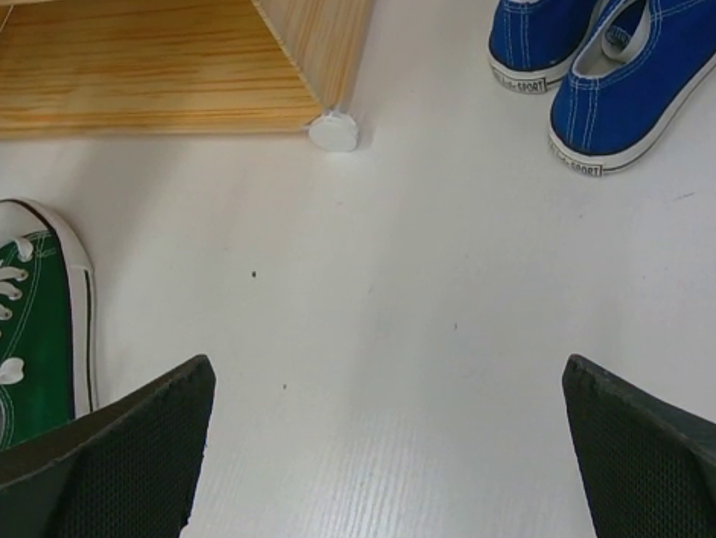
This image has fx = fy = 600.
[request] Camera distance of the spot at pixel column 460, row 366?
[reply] 14.3 inches
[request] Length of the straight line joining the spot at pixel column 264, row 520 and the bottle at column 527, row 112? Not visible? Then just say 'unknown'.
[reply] unknown
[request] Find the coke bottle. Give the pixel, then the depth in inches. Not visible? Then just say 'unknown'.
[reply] unknown
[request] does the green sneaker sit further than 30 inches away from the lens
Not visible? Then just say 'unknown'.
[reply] no
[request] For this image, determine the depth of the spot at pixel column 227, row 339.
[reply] 16.7 inches
